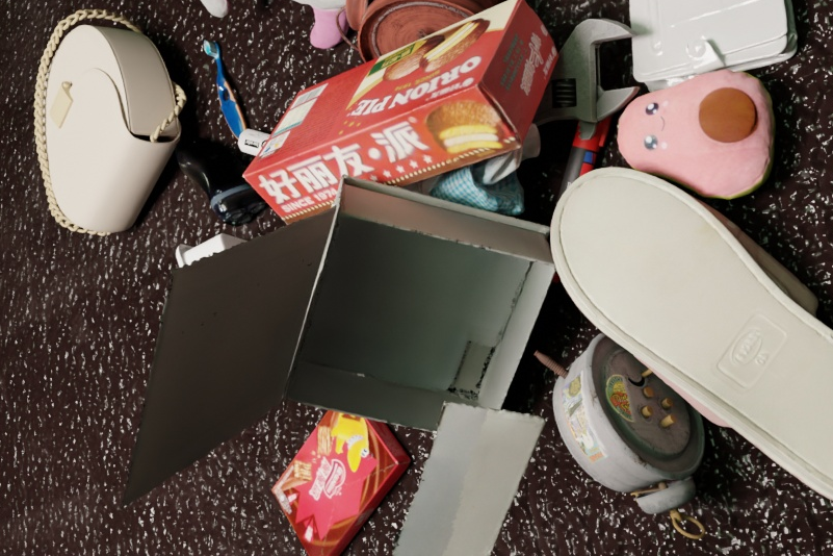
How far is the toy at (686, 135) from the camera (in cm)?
65.5
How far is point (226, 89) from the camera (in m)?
1.006
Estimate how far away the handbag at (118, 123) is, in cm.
108.7
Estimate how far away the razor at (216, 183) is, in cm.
98.4
